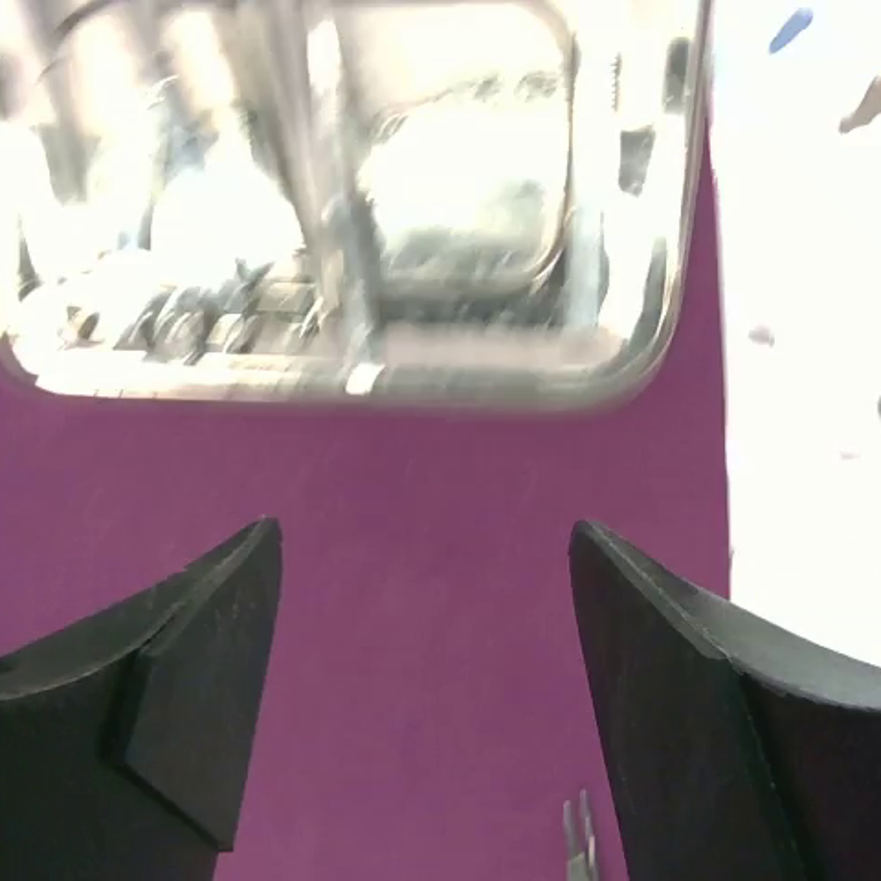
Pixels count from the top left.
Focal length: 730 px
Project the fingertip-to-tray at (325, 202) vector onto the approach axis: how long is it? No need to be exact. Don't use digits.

fourteen centimetres

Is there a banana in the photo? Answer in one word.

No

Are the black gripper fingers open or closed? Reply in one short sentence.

The gripper fingers are open, with a gap between them.

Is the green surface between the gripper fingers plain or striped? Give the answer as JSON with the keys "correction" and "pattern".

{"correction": "The surface is purple, not green.", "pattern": "plain"}

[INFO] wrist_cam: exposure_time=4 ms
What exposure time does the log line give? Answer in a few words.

4 ms

